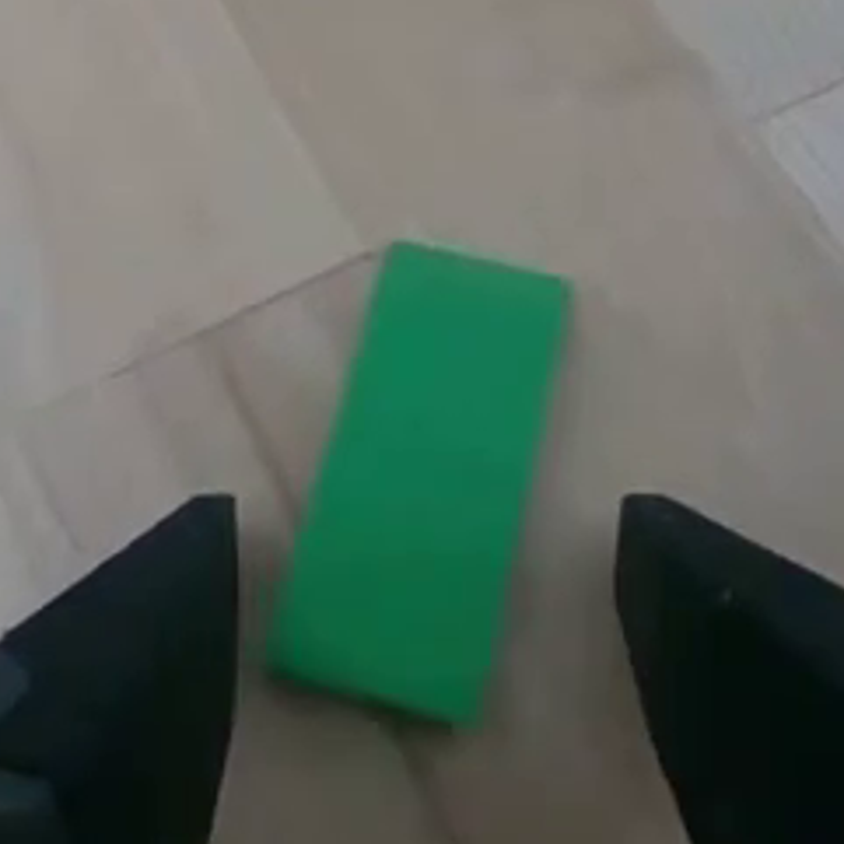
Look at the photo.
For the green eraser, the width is 2 cm.
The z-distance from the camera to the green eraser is 11 cm.
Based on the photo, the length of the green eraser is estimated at 5 cm.
